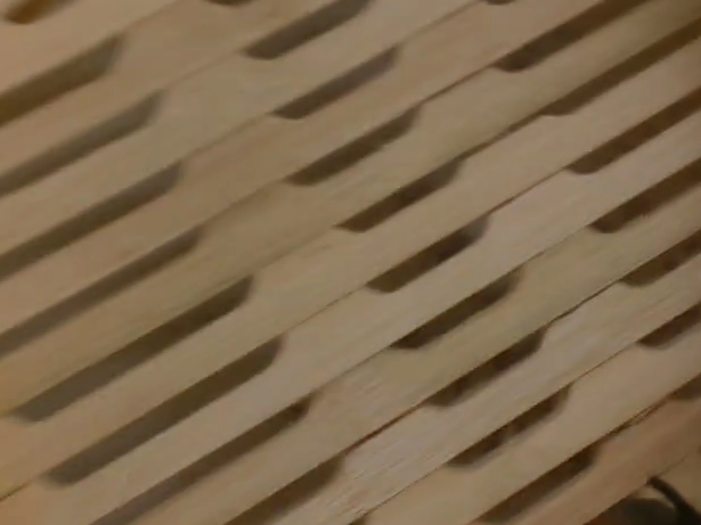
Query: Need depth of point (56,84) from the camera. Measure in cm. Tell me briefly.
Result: From the viewpoint of this photo, point (56,84) is 21.4 cm away.
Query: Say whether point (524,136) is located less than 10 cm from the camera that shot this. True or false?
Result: False
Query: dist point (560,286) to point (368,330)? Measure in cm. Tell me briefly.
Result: The Euclidean distance from point (560,286) to point (368,330) measures 4.4 cm.
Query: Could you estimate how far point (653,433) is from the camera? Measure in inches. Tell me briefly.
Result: Point (653,433) appears at a camera distance of 8.9 in.
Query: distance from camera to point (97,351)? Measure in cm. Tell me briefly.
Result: From where the picture was taken, point (97,351) is about 21.0 cm away.
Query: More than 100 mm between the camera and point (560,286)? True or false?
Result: True
